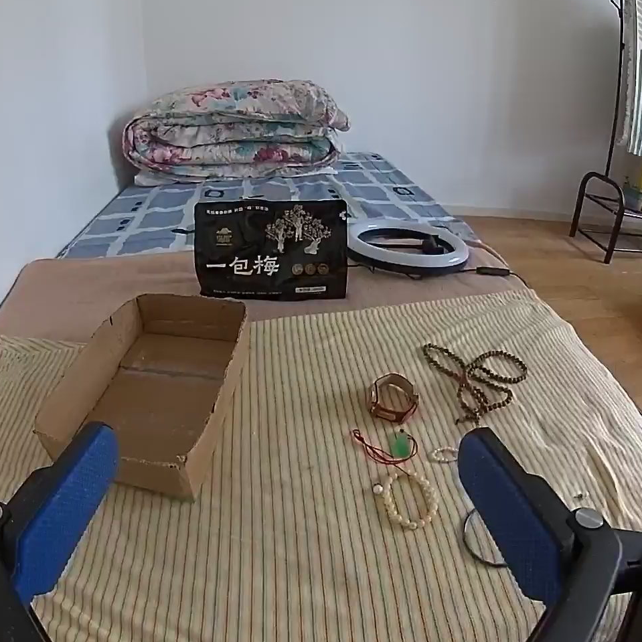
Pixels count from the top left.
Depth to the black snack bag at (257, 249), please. around 62.5 centimeters
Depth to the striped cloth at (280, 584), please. around 27.8 centimeters
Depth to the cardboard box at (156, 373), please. around 48.8 centimeters
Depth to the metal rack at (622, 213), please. around 137.1 centimeters
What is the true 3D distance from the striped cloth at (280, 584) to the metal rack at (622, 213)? around 200.7 centimeters
